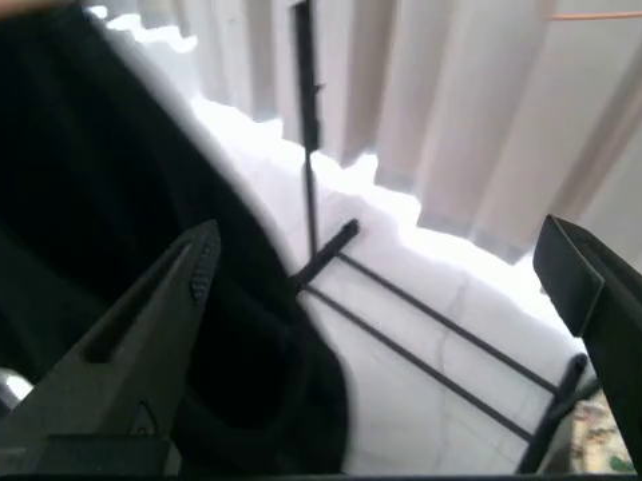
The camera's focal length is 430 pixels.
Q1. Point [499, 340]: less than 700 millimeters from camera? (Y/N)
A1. N

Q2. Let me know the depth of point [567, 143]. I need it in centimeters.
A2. It's 86.7 centimeters away.

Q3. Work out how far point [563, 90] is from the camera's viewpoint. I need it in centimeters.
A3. Close to 80.9 centimeters.

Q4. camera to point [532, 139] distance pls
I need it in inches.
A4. Looks like 36.0 inches.

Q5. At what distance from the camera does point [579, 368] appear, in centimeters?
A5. It's roughly 104.1 centimeters from the lens.

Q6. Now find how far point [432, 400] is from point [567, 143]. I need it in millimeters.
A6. Estimated: 666 millimeters.

